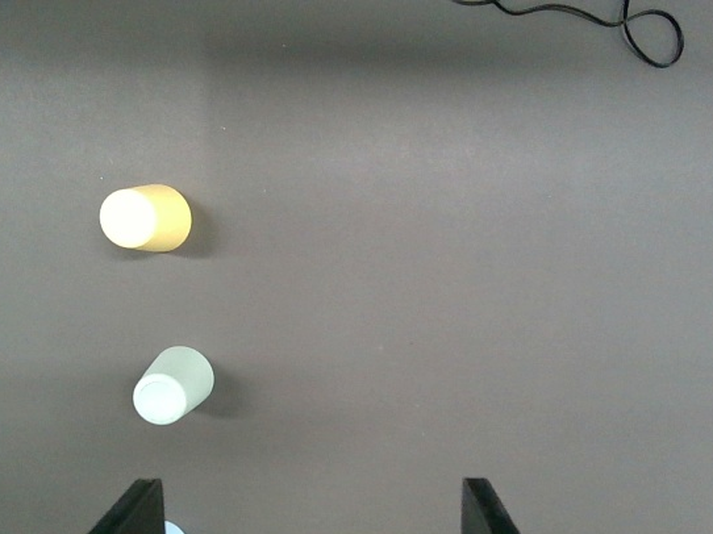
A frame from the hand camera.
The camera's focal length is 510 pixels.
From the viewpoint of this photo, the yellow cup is 19.5 inches away.
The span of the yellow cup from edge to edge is 2.6 inches.
